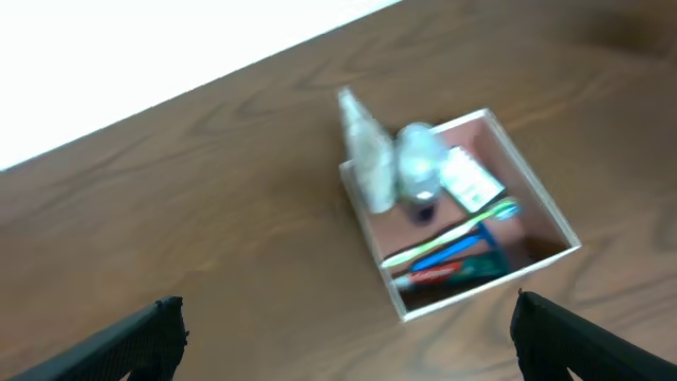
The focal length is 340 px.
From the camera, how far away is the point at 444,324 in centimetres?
41.4

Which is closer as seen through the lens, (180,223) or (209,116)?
(180,223)

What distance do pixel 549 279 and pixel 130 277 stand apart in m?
0.57

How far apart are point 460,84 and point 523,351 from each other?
53.5 cm

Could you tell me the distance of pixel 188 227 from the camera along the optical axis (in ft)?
1.73

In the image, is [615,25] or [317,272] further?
[615,25]

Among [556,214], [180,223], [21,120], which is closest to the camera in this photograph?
[556,214]

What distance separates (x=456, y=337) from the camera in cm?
40.6

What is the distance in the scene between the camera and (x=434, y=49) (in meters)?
0.60

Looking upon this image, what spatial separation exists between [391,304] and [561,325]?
376 mm

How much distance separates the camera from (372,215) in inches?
19.12

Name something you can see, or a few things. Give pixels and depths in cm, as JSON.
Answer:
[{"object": "container", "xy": [487, 286], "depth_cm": 34.5}]

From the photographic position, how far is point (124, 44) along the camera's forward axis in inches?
20.92

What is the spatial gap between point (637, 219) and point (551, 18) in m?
0.37

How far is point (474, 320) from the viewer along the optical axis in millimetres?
410

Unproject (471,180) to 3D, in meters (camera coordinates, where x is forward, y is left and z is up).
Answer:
(0.453, -0.171, 0.014)

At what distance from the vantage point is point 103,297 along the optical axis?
0.50 meters

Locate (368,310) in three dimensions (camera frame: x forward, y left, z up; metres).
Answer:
(0.434, -0.034, -0.151)
